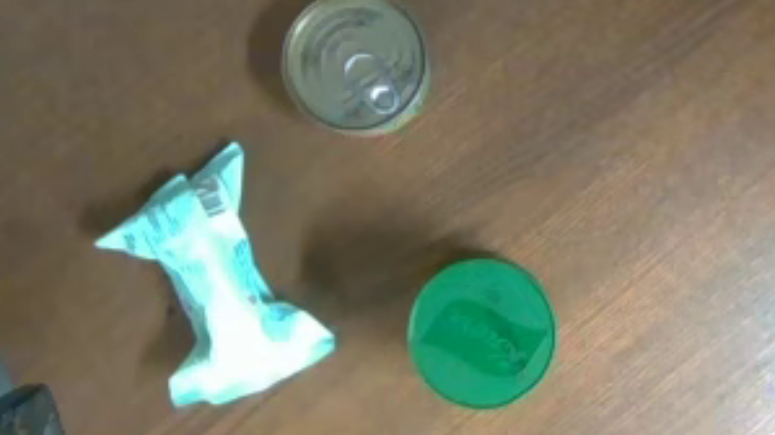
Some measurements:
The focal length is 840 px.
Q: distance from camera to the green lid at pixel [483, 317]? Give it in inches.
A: 14.6 in
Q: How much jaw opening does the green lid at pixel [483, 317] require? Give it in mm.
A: 62 mm
